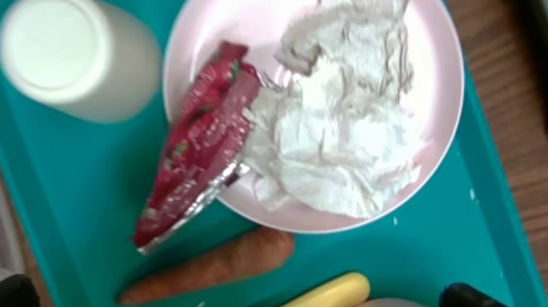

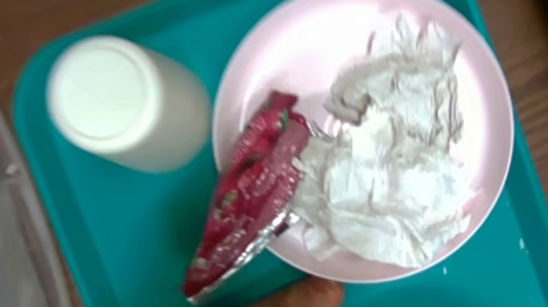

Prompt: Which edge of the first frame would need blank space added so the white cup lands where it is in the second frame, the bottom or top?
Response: Top.

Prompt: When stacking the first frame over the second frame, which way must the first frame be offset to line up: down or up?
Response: Down.

